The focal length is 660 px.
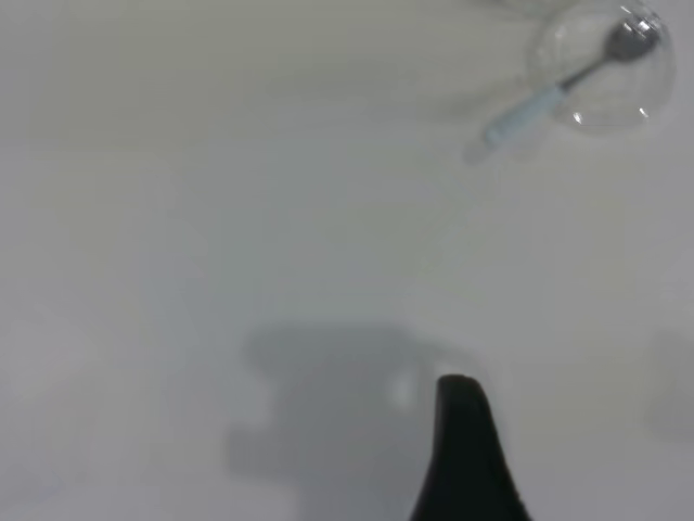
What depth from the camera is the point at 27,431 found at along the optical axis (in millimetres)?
408

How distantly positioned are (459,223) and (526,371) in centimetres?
10.0

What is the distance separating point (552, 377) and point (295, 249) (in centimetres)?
17.5

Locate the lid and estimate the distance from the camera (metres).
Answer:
[607,91], 0.425 metres

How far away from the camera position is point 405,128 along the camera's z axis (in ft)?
1.403

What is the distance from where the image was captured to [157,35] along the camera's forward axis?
0.442 metres

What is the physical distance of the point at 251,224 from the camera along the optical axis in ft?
1.384

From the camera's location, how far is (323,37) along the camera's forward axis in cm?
43.8

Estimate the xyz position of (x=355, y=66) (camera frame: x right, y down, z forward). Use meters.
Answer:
(0.000, -0.132, 0.435)

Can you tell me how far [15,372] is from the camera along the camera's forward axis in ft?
1.356

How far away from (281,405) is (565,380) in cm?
17.2

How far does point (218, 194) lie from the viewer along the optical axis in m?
0.425

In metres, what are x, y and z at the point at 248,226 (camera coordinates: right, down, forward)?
(-0.067, -0.027, 0.422)

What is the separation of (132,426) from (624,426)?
0.963 ft

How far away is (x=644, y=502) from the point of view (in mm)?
388
